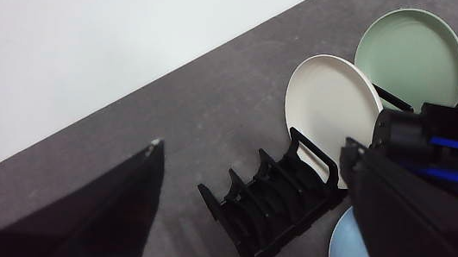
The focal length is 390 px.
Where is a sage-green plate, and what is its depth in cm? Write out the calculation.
Pixel: (409, 54)
Edges: (393, 94), (442, 21)
Size in pixels = sqrt((442 - 393)**2 + (94 - 21)**2) = 88 px
Actual size ~ 14.3 cm
Distance from the camera = focal length * actual size / size in pixels = 390 * 14.3 / 88 = 63.4 cm
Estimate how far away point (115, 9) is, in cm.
81.7
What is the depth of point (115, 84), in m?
0.896
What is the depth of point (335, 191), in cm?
57.9
